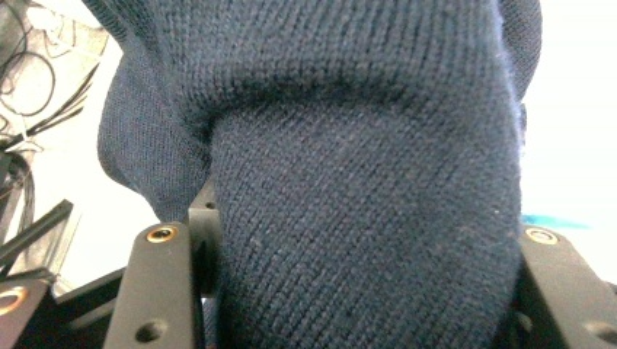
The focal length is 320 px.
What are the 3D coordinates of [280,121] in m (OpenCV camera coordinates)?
(-0.006, -0.011, 0.065)

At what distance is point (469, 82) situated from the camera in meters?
0.060

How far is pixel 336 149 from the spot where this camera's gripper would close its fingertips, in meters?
0.051

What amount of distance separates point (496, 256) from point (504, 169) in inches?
0.69

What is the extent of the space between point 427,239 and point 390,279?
0.011 metres

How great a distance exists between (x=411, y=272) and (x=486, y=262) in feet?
0.051

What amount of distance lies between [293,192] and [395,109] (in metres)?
0.026

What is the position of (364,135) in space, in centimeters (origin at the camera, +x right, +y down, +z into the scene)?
(1.1, -0.7, 6.2)

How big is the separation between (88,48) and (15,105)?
0.411 meters

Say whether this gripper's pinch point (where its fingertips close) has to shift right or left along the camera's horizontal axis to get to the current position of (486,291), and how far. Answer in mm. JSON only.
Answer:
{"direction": "right", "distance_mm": 25}

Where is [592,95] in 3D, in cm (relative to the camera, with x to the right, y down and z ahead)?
(23.3, -6.4, 25.5)

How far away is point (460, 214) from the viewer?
0.061 metres

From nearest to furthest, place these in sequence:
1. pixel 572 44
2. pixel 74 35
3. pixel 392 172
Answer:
pixel 392 172 → pixel 572 44 → pixel 74 35

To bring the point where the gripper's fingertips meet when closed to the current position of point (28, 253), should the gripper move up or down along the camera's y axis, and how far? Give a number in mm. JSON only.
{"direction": "down", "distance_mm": 286}

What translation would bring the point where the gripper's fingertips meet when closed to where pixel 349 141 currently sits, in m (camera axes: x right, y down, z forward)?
(-0.002, -0.013, -0.050)

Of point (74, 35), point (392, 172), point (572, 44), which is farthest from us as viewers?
point (74, 35)

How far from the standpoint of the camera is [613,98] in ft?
0.824

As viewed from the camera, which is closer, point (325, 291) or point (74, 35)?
point (325, 291)

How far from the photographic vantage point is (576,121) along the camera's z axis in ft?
0.841

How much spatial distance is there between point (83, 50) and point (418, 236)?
1.508 m

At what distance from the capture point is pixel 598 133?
252 millimetres

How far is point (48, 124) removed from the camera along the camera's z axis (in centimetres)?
122.4

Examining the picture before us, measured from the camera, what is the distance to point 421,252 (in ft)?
0.202

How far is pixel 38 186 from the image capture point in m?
1.216

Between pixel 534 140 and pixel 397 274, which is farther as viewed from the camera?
pixel 534 140

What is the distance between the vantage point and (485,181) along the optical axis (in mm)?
62

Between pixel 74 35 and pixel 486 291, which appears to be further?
pixel 74 35
